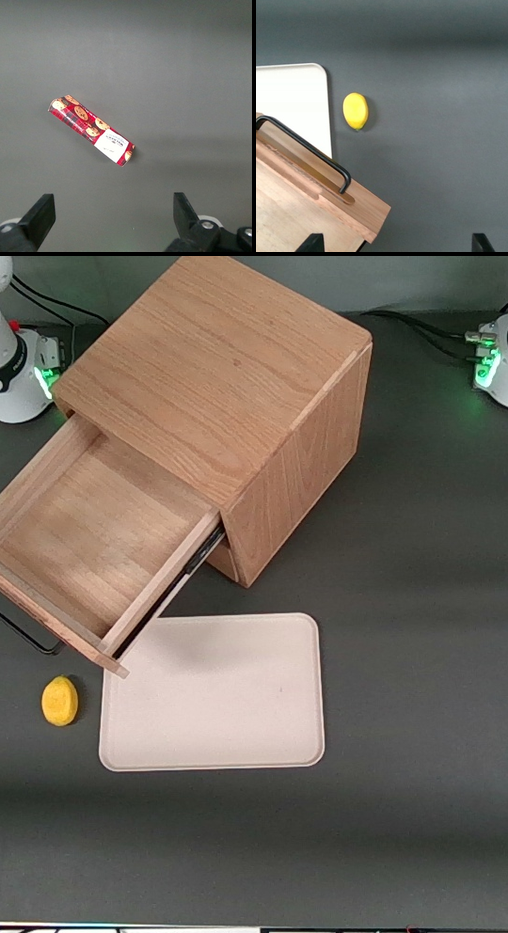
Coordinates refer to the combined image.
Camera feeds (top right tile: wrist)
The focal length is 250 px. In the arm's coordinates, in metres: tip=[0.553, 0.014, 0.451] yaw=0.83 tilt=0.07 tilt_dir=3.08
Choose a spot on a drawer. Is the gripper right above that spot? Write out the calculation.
Drawer: pixel (258, 217)
Where the gripper would land: (417, 159)
Gap right in the image ≈ -0.224 m
Gap up in the image ≈ -0.052 m
Image right, in the arm's axes = (cos(yaw), sin(yaw)) = (cos(0.83), sin(0.83)) = (0.675, 0.738)
Image up, in the arm's axes = (-sin(yaw), cos(yaw)) = (-0.738, 0.675)
Move = gap right × image right + gap up × image up = -0.224 × (0.675, 0.738) + (-0.052) × (-0.738, 0.675) = (-0.113, -0.200) m
New position = tip + move = (0.553, 0.014) + (-0.113, -0.200) = (0.440, -0.186) m
Distance to move = √((-0.113)² + (-0.200)²) = 0.230 m
Lined up (within 0.02 m)? 0.230 ≥ 0.02, so no
